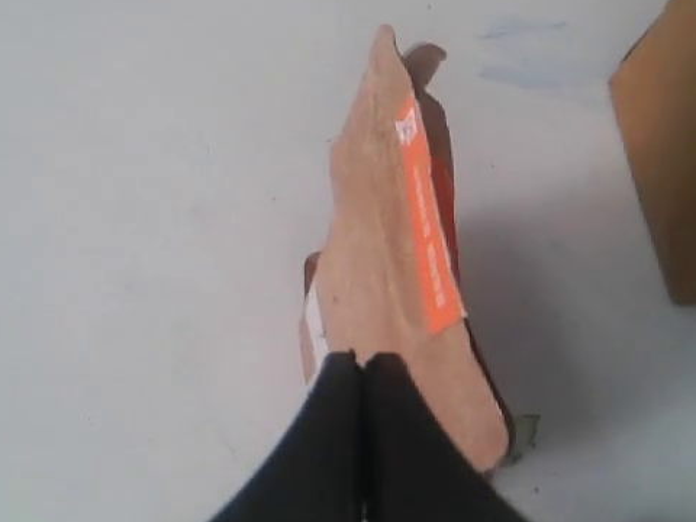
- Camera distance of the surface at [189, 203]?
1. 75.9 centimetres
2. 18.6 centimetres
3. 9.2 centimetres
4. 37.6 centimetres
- 4. 37.6 centimetres
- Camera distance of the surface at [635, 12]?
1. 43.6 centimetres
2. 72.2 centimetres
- 1. 43.6 centimetres
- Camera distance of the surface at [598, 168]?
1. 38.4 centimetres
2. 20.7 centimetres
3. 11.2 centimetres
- 1. 38.4 centimetres
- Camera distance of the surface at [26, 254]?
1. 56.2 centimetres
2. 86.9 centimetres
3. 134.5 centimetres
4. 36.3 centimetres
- 4. 36.3 centimetres
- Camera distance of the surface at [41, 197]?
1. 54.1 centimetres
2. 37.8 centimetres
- 2. 37.8 centimetres
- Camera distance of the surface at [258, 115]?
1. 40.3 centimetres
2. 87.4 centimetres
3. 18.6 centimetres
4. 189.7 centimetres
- 1. 40.3 centimetres
